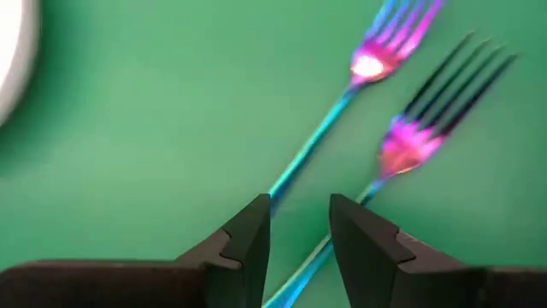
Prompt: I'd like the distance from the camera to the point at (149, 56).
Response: ~0.161m.

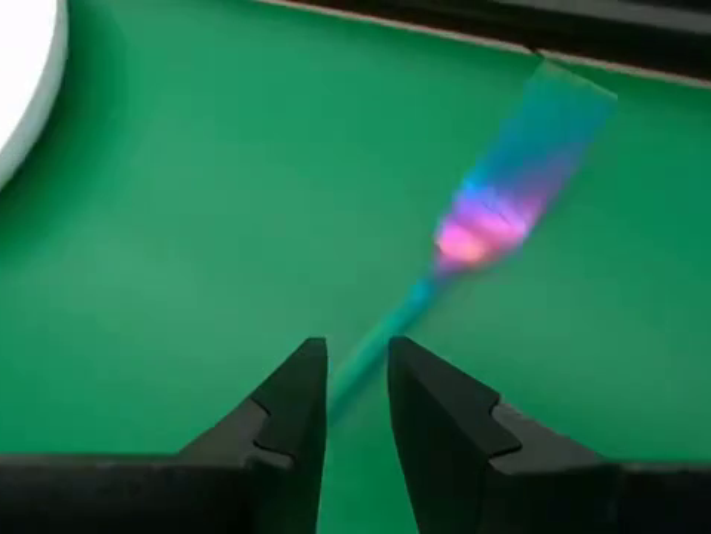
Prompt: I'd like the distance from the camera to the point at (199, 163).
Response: ~0.182m.

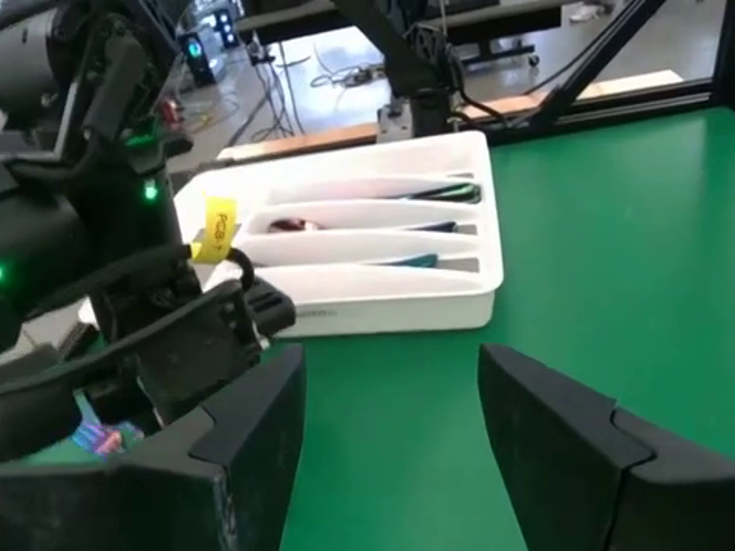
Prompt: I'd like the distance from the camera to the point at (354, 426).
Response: ~0.361m.

